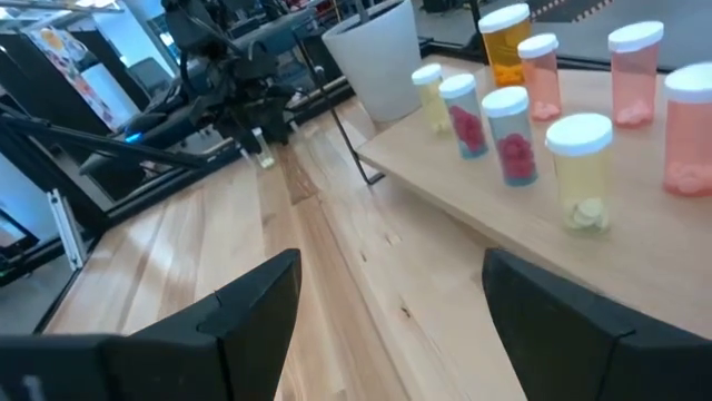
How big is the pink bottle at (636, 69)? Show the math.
Physical size ≈ 6.6 cm
Endpoints: (636, 23), (636, 127)
Size in pixels = 127 - 23 = 104 px
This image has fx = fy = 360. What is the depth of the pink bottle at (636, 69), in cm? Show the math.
Distance = focal length * physical size / size in pixels = 360 * 6.6 / 104 = 22.8 cm
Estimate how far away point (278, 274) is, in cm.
8.6
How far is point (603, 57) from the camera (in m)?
0.384
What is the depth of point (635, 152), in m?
0.229
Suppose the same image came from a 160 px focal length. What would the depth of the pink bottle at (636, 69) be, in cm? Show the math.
Distance = focal length * physical size / size in pixels = 160 * 6.6 / 104 = 10.2 cm
